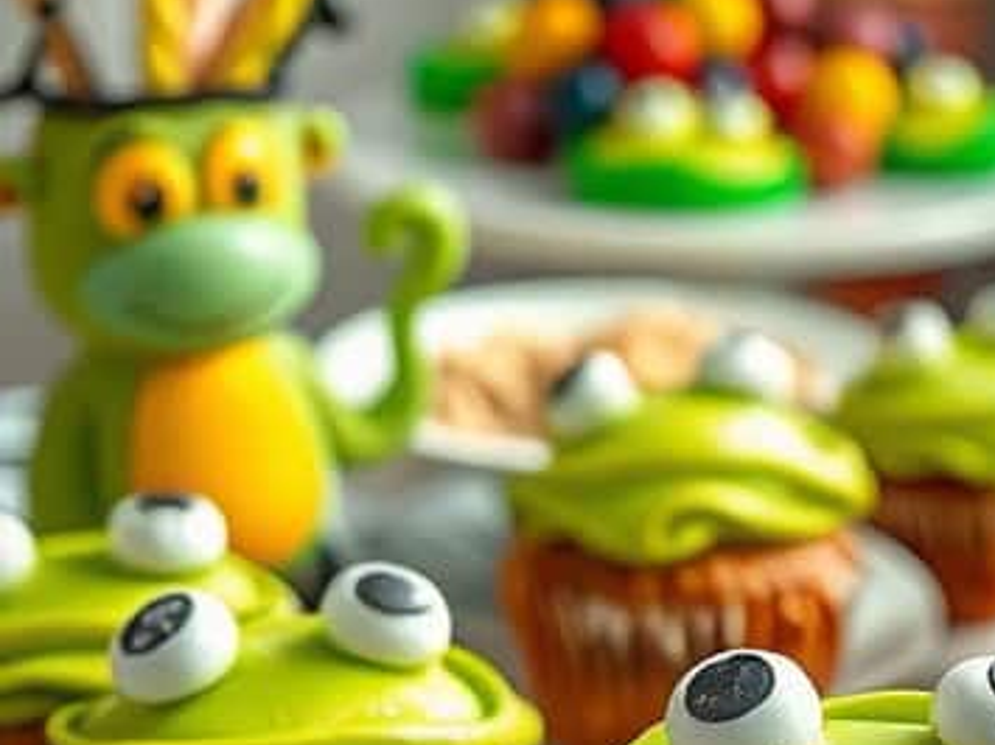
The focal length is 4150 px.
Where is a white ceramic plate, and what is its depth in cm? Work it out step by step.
Pixel: (573, 317)
Endpoints: (326, 368), (859, 317)
Size in pixels = √((859 − 326)² + (368 − 317)²) = 535 px
True size ≈ 10.6 cm
Distance from the camera = focal length × true size ÷ size in pixels = 4150 × 10.6 ÷ 535 = 82.2 cm
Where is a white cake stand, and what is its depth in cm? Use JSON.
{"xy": [741, 233], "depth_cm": 102.1}
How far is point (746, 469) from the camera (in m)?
0.660
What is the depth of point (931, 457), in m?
0.715
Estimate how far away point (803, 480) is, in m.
0.661
